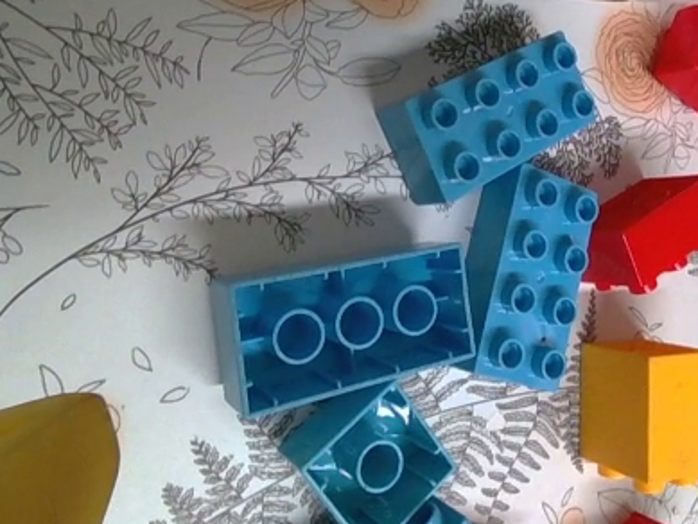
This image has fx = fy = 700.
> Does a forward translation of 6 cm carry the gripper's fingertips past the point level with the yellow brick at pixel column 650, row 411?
no
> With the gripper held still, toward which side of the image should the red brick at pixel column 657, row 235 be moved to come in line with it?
left
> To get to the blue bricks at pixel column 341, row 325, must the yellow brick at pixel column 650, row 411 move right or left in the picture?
left
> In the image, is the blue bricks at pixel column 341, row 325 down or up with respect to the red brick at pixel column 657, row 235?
down
